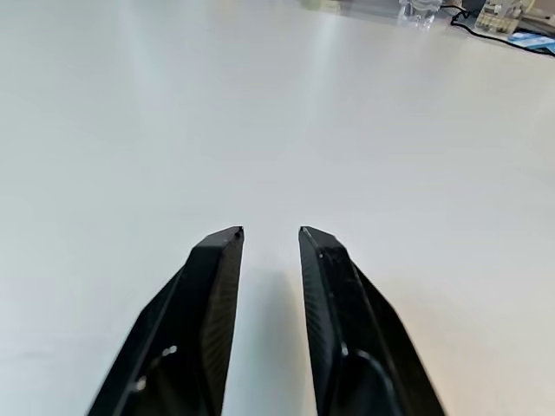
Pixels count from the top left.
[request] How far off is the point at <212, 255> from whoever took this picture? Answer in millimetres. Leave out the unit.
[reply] 70
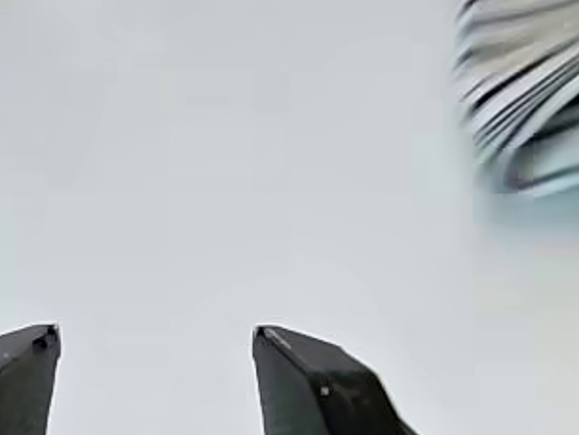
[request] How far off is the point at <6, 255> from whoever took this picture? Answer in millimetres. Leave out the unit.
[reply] 233
